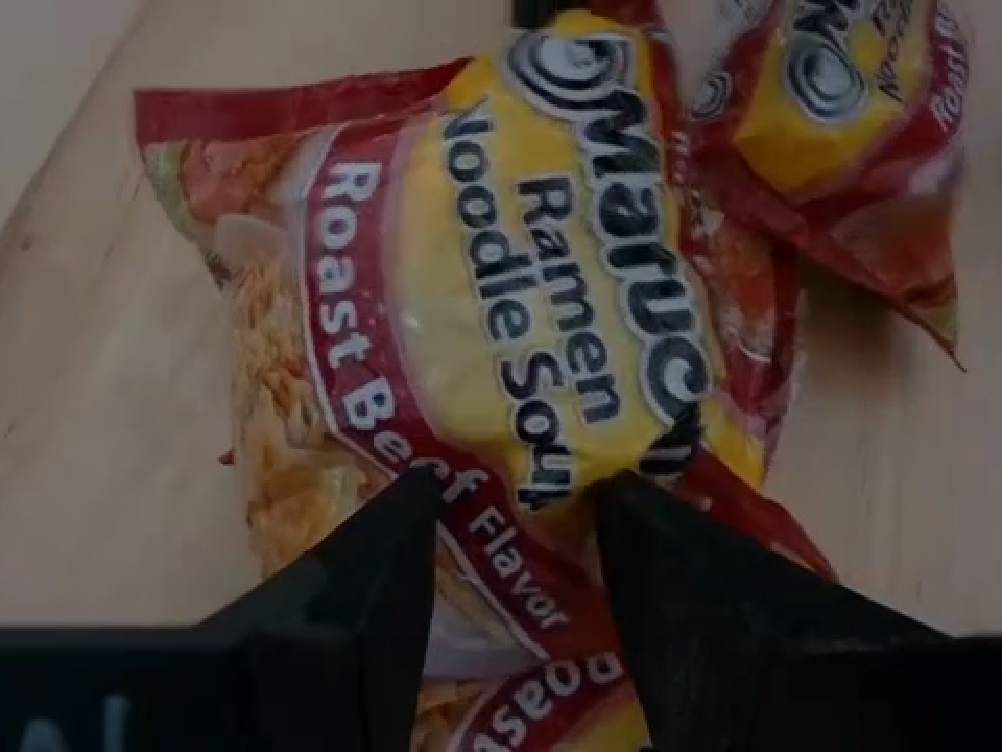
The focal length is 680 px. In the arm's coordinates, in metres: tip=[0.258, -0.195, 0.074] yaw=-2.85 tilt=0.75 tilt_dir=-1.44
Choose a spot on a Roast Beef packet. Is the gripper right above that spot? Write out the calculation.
Roast Beef packet: at (499, 293)
Spot straight below the gripper: (525, 500)
Error right in the image ≈ -0.007 m
Error up in the image ≈ 0.024 m
Image right, in the arm's axes = (cos(yaw), sin(yaw)) = (cos(-2.85), sin(-2.85)) = (-0.958, -0.287)
Image up, in the arm's axes = (-sin(yaw), cos(yaw)) = (0.287, -0.958)
Move = error right · image right + error up · image up = -0.007 · (-0.958, -0.287) + 0.024 · (0.287, -0.958) = (0.014, -0.021) m
New position = tip + move = (0.258, -0.195) + (0.014, -0.021) = (0.272, -0.216) m
Distance to move = √(0.014² + (-0.021)²) = 0.025 m
Lined up (within 0.02 m)? 0.025 ≥ 0.02, so no
